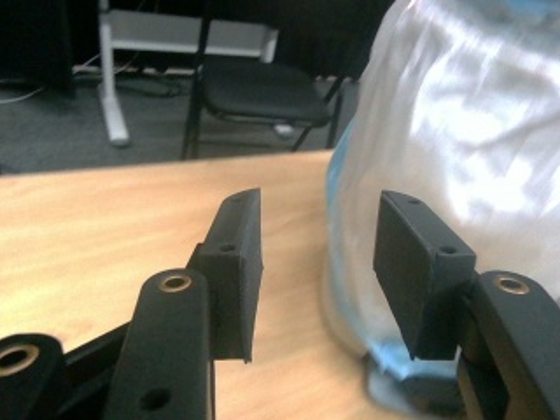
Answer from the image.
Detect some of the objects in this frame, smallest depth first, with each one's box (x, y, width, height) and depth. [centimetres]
black chair: [182, 0, 164, 159]; 107.9 cm
white metal desk leg: [98, 7, 32, 140]; 149.3 cm
white metal desk leg: [259, 26, 19, 37]; 188.1 cm

